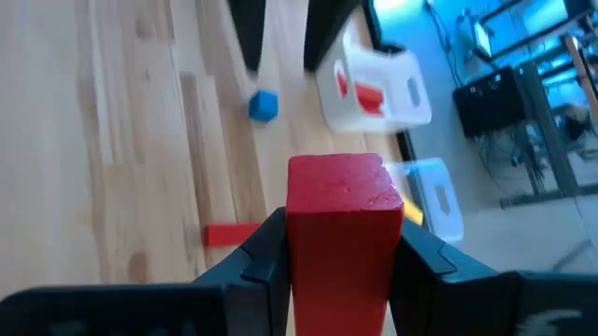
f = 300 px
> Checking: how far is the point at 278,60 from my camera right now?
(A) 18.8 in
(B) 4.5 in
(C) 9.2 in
A
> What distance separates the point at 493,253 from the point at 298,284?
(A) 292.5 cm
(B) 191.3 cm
A
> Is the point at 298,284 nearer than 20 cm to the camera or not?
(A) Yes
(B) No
A
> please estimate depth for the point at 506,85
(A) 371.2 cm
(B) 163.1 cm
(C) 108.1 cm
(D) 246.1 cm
D
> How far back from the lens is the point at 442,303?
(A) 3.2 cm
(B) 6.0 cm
B
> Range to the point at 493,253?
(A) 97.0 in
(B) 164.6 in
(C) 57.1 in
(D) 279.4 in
A
